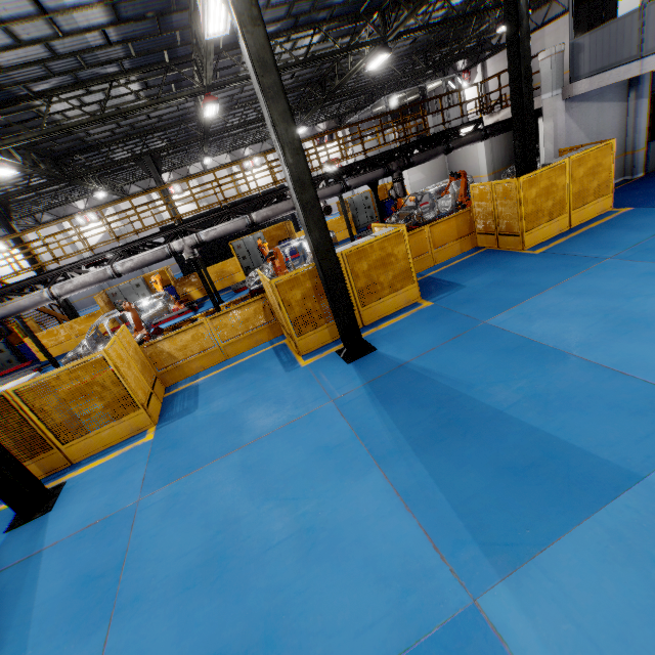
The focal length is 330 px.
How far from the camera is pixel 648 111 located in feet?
41.9

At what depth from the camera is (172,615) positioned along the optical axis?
13.2 feet

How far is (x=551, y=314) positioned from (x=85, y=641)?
9.36m

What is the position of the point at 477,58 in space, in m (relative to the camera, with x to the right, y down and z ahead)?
(12.03, -21.56, 26.28)

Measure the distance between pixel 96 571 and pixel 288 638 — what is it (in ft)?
11.2

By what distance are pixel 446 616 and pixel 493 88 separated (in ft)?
111

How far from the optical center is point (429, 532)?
3.93 m

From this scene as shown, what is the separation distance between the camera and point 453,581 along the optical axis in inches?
135

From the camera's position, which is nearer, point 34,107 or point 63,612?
point 63,612

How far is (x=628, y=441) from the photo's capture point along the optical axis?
4.14 m

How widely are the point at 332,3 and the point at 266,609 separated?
1646 centimetres

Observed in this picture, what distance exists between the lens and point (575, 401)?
4.91 m

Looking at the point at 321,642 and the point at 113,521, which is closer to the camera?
the point at 321,642

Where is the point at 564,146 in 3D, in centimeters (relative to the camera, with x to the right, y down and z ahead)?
(886, -676, 1225)

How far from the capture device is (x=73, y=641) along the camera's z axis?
4.13m

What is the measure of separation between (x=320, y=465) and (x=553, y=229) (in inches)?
425

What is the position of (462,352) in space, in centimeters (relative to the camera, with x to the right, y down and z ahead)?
(282, 53, 686)

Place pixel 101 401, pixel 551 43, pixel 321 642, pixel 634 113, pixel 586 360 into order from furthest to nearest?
pixel 551 43 > pixel 634 113 > pixel 101 401 > pixel 586 360 > pixel 321 642

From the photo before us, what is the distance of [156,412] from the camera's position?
8523mm

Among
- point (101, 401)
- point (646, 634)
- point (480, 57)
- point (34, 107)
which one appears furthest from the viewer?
point (480, 57)

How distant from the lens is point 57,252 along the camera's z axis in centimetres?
3017

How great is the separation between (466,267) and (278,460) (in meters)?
8.64

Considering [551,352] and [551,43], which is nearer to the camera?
[551,352]
